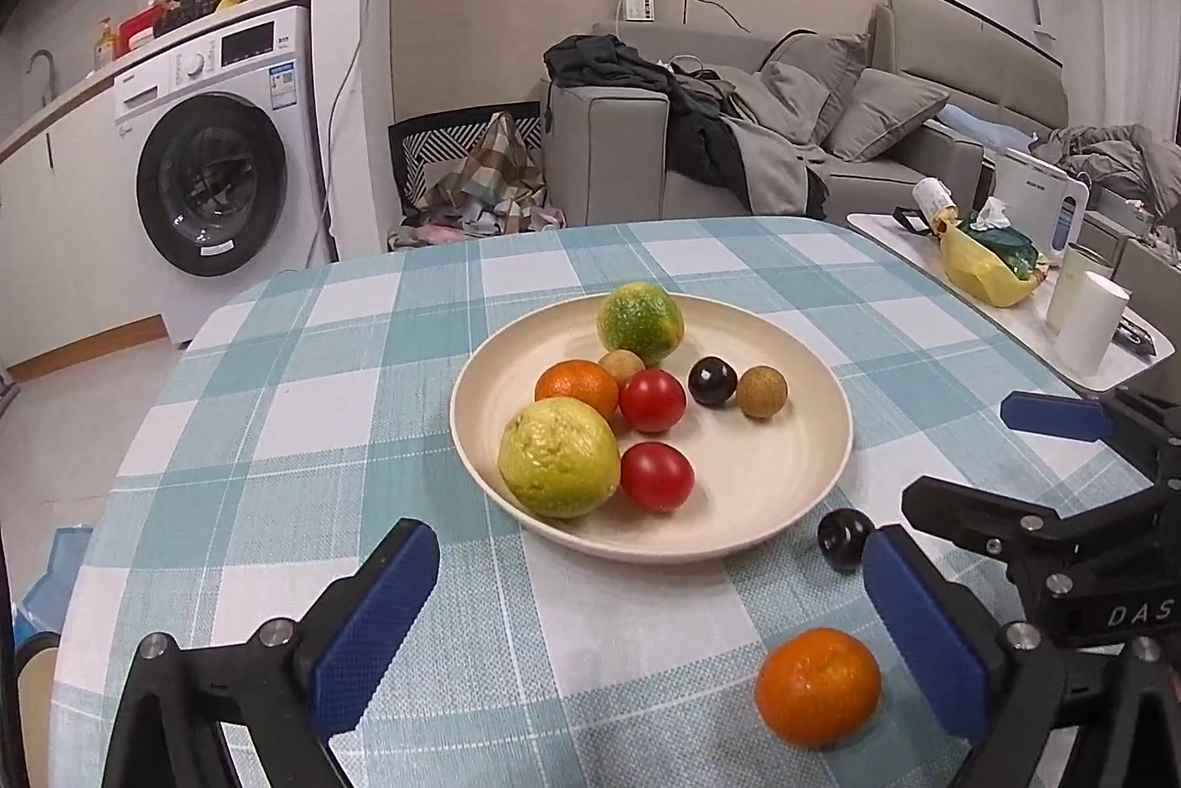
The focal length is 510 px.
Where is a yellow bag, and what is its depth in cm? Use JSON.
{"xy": [988, 267], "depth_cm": 64.4}
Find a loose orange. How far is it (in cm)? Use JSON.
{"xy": [818, 684], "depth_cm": 13.6}
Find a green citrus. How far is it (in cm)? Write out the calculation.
Location: (640, 323)
Edges: (602, 304), (682, 339)
Size in the image = √((682 - 602)² + (339 - 304)²) = 87 px
Real size ≈ 5.3 cm
Depth = focal length × real size / size in the image = 510 × 5.3 / 87 = 31.1 cm
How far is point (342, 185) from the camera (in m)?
1.163
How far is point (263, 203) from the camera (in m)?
1.010
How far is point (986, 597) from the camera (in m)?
0.186
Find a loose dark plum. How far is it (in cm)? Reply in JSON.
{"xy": [845, 539], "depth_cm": 20.3}
